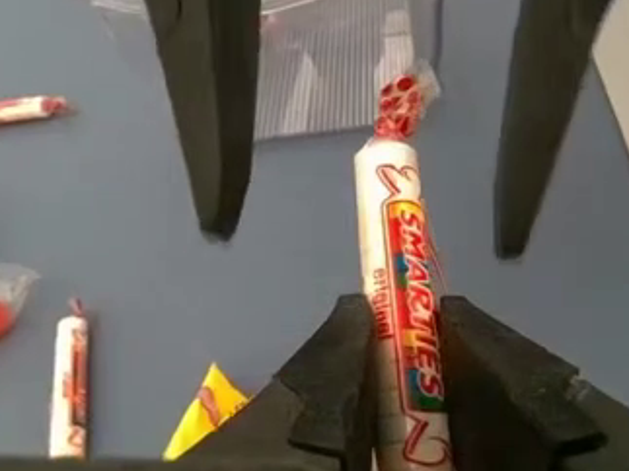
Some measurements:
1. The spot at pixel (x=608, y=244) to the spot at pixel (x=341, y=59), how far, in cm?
13.7 cm
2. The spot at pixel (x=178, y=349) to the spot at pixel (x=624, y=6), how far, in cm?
22.8 cm
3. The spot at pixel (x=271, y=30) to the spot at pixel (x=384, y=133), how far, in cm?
16.2 cm
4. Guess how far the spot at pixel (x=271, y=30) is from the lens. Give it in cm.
26.1 cm
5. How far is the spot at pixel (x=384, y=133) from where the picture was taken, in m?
0.117 m
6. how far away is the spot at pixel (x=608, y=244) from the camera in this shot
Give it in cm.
24.6 cm
